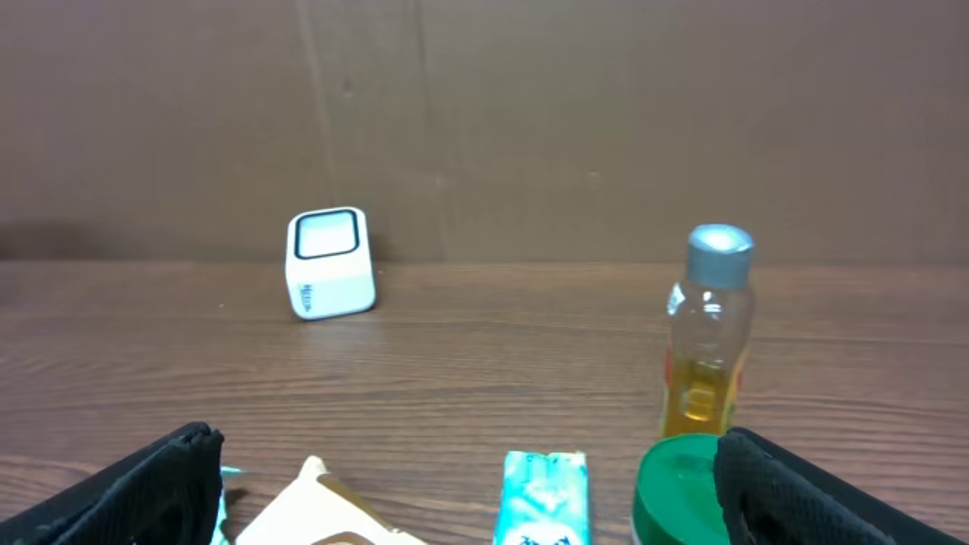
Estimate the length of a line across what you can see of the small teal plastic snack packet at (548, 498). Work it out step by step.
Physical size ≈ 4.9 cm
Opposite edges: (501, 498), (588, 498)
Size in the image = 588 - 501 = 87 px
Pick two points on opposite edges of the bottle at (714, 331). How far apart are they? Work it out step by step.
Physical size ≈ 4.0 cm
Opposite edges: (671, 329), (748, 334)
Size in the image = √((748 - 671)² + (334 - 329)²) = 77 px
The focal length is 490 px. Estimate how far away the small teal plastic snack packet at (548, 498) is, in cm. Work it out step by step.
Depth = focal length × physical size / size in the image = 490 × 4.9 / 87 = 27.6 cm
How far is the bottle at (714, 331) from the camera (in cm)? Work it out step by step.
Depth = focal length × physical size / size in the image = 490 × 4.0 / 77 = 25.5 cm
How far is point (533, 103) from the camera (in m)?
0.561
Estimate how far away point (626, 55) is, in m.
0.521
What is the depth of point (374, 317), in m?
0.539
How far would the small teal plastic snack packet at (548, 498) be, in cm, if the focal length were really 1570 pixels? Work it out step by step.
Depth = focal length × physical size / size in the image = 1570 × 4.9 / 87 = 88.4 cm
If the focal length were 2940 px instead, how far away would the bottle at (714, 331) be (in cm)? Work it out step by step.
Depth = focal length × physical size / size in the image = 2940 × 4.0 / 77 = 152.7 cm
